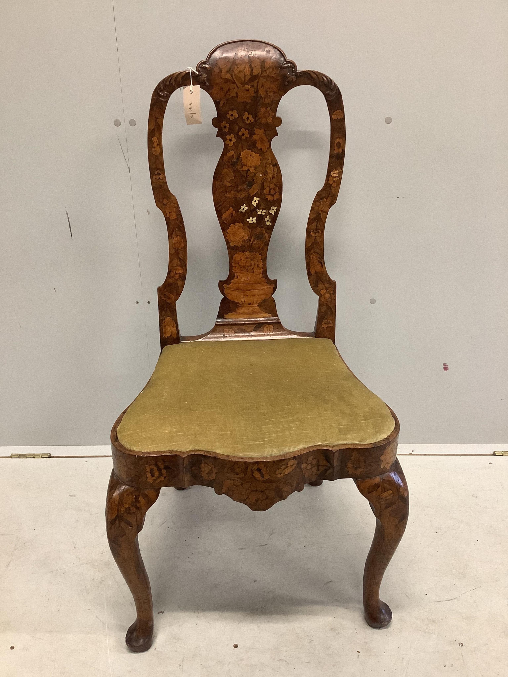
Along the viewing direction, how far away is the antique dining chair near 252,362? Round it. 1.26 m
